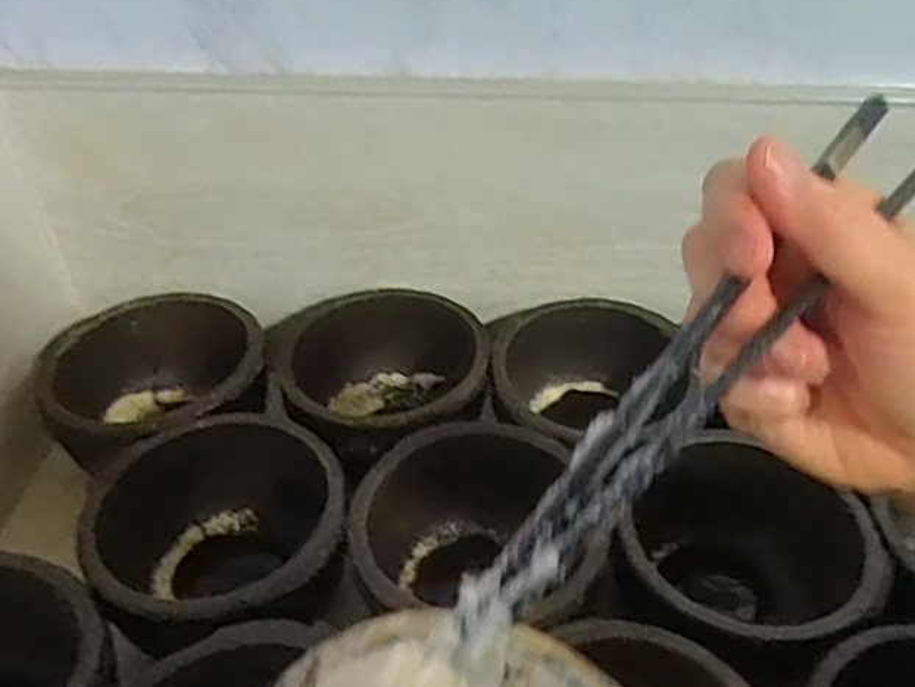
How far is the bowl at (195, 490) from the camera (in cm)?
50.0
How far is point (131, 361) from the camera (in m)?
0.557
